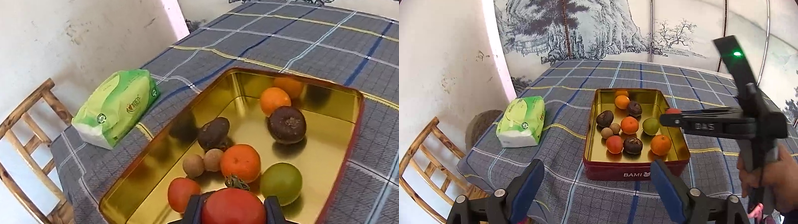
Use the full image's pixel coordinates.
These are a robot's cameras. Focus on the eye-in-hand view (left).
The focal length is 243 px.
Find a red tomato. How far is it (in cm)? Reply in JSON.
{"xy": [233, 219], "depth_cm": 10.2}
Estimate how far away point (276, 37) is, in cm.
45.8
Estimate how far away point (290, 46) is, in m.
0.420
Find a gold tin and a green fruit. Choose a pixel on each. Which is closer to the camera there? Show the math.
Gold tin: at (137, 183), depth: about 23.5 cm
Green fruit: at (281, 183), depth: about 19.4 cm
Compare the depths: 19.4 < 23.5
Closer to the camera: green fruit
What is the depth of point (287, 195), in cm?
19.3
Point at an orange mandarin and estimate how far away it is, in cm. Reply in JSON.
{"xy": [241, 163], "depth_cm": 22.0}
